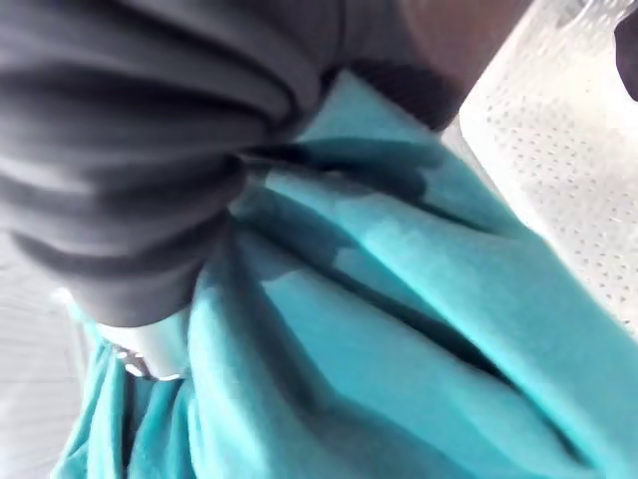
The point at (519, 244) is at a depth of 0.061 m.
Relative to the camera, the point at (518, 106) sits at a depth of 0.250 m.
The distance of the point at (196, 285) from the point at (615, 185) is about 0.332 m.
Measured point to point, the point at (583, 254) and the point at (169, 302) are 0.307 m apart.
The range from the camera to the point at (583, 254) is 0.242 m.
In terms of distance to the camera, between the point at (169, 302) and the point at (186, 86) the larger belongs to the point at (169, 302).
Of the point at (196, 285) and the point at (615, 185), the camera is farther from the point at (615, 185).
